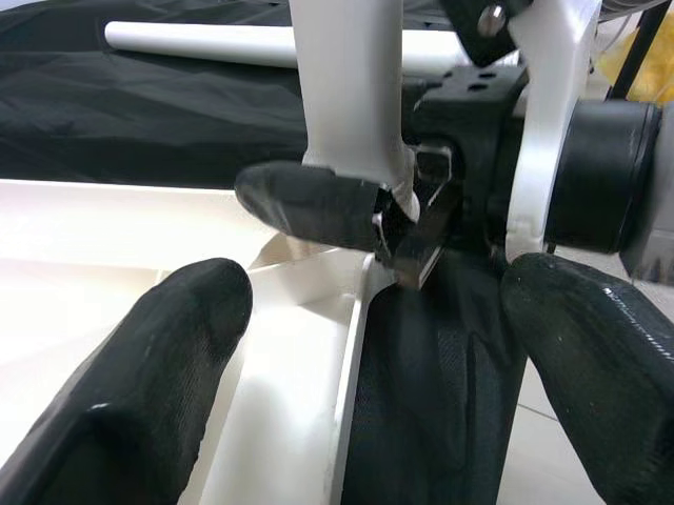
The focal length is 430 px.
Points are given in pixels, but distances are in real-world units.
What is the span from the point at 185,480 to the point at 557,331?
0.228ft

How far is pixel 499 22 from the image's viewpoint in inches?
4.08

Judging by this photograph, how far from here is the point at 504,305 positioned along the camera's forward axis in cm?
9.9

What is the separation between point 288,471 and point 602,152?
0.137 m

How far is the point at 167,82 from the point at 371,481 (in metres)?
0.324

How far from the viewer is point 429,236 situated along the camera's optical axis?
0.131 metres

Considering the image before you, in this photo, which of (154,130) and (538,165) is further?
(154,130)

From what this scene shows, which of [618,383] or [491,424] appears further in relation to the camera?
[491,424]

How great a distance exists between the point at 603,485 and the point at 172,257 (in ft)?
0.609

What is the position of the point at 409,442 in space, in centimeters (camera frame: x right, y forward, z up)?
(2.7, 16.0, -7.3)

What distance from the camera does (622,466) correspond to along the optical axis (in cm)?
6.2

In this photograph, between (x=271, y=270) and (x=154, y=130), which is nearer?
(x=271, y=270)

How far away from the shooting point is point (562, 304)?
0.076 meters

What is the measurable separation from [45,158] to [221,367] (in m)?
0.264

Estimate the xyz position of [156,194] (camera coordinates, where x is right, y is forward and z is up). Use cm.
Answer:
(-8.6, 20.4, 2.7)

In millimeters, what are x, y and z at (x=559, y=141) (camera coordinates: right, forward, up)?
(56, 107, 27)

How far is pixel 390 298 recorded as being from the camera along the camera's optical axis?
0.661 feet

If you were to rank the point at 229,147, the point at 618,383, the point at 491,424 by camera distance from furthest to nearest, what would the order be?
1. the point at 229,147
2. the point at 491,424
3. the point at 618,383

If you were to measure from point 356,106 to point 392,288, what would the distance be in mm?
89

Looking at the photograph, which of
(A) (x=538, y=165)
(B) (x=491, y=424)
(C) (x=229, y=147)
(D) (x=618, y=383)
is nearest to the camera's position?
(D) (x=618, y=383)

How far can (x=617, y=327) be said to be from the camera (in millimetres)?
64

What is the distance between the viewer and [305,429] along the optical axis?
152 mm

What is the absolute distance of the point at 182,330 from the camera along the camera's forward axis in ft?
0.224
